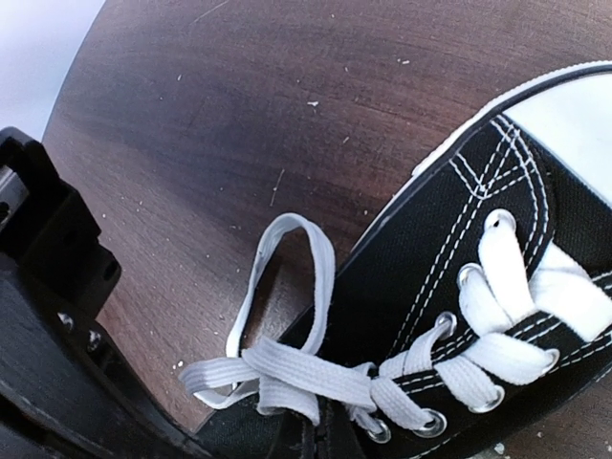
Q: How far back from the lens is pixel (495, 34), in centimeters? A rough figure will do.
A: I'd estimate 11 cm.
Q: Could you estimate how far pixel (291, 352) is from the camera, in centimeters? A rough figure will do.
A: 8 cm or so.
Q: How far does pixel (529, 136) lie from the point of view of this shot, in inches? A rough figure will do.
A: Estimated at 3 in.
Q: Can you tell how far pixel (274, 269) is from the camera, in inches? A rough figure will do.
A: Approximately 6 in.
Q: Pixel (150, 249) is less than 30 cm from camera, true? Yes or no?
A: Yes
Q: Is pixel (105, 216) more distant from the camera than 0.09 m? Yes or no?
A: Yes
